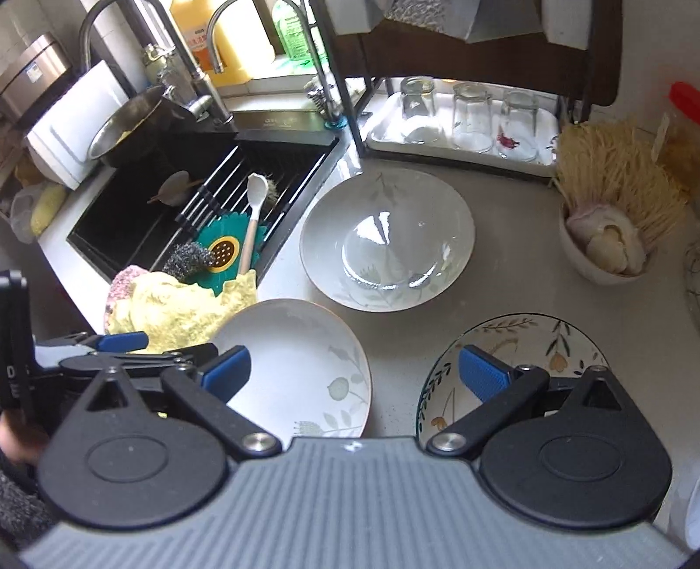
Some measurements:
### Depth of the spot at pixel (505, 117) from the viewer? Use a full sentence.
The z-distance from the camera to the spot at pixel (505, 117) is 0.359 metres.

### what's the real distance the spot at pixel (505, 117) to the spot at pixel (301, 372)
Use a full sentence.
The direct distance between the spot at pixel (505, 117) and the spot at pixel (301, 372) works out to 0.398 metres.

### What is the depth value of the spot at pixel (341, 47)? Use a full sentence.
From the viewpoint of this photo, the spot at pixel (341, 47) is 0.375 metres away.

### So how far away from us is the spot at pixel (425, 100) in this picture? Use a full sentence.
The distance between the camera and the spot at pixel (425, 100) comes out to 0.406 metres.

